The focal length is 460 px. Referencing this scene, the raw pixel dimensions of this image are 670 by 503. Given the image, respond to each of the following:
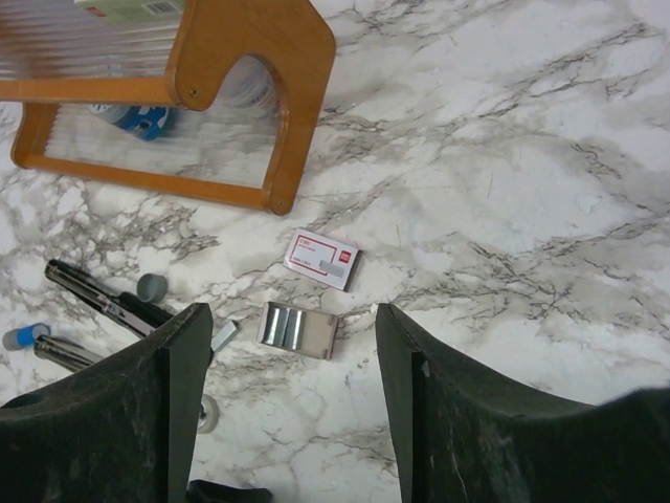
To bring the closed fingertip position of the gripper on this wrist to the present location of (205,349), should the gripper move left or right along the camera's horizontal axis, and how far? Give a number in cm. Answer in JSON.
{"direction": "left", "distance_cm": 2.6}

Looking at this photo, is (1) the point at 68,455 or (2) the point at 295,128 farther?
(2) the point at 295,128

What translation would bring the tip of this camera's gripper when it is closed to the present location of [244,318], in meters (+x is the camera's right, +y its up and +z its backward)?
(-0.077, -0.046, -0.298)

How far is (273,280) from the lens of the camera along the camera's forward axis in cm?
44.0

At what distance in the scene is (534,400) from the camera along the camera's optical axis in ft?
0.236

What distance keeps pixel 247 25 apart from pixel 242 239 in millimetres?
204

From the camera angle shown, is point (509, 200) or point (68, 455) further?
point (509, 200)

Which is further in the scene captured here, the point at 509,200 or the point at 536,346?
the point at 509,200

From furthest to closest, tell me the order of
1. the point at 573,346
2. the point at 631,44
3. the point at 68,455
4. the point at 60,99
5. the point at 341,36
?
the point at 341,36 → the point at 60,99 → the point at 631,44 → the point at 573,346 → the point at 68,455

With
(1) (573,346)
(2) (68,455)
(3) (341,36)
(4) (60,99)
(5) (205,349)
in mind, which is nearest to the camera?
(2) (68,455)

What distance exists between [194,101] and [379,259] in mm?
195

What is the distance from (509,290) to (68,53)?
0.449 m

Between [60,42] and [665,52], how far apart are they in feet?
1.709

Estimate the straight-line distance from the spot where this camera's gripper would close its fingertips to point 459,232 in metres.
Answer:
0.251

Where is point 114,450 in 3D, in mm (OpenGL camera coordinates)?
(-37, -33, -73)

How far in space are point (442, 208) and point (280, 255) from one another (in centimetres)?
16.0

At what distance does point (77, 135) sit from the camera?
0.640m

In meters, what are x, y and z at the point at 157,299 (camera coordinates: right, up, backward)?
(-0.198, -0.053, -0.495)

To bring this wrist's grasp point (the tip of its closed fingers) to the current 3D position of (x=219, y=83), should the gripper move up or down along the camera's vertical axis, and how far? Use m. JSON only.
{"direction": "up", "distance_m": 0.145}

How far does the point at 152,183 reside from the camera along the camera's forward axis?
51.1 cm

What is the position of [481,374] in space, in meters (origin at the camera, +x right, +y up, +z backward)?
(0.028, -0.023, -0.087)

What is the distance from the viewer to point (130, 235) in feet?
1.793

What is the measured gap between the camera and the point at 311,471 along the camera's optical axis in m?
0.385

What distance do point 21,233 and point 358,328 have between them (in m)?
0.572

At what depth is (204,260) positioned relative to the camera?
1.591ft

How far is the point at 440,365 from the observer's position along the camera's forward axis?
0.092 meters

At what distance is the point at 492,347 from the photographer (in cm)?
34.2
